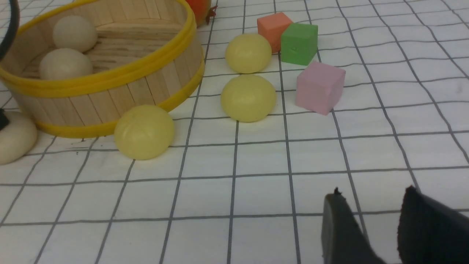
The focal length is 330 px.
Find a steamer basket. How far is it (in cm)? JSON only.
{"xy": [158, 29], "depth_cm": 43.8}
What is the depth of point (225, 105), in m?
0.332
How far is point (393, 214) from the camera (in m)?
0.243
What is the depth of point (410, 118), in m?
0.311
